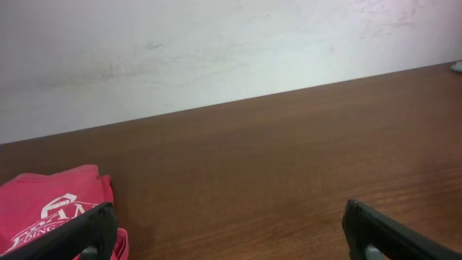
The side-to-side move that centers the gripper on the pink fabric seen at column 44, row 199 is 242 mm left.
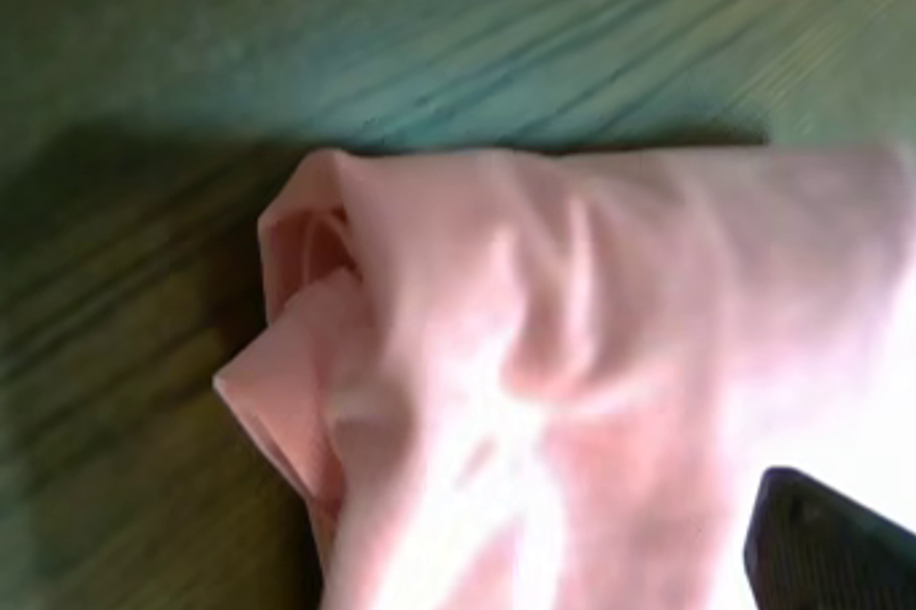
The side-to-side move that centers the gripper on the pink fabric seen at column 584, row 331 is 36 mm right.
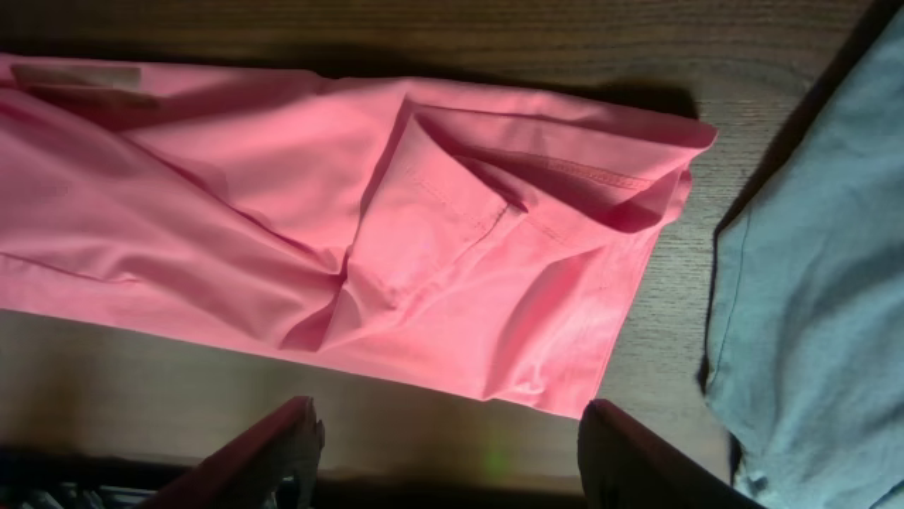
The side-to-side move that centers the gripper on the pink fabric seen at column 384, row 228 is 29 mm left.
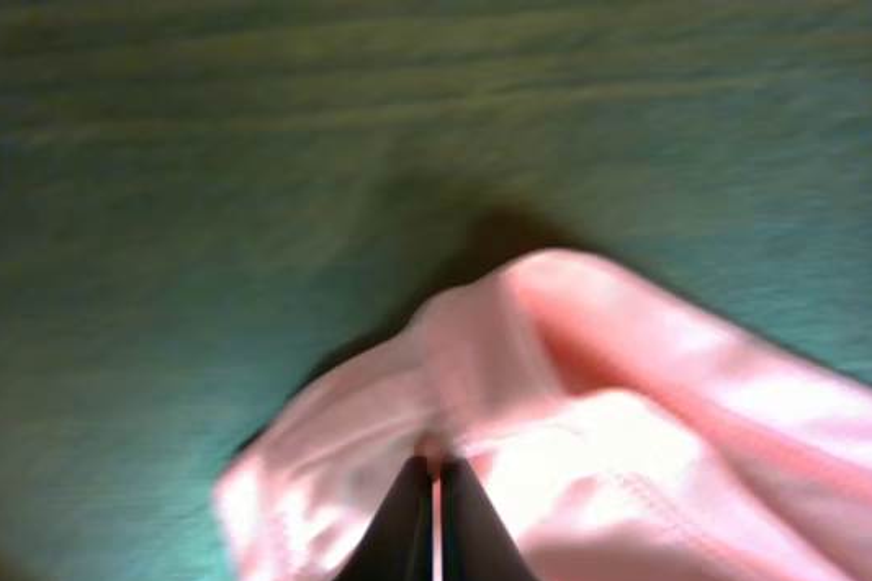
The side-to-side move that centers the gripper on the pink fabric seen at column 689, row 460 is 50 mm right.
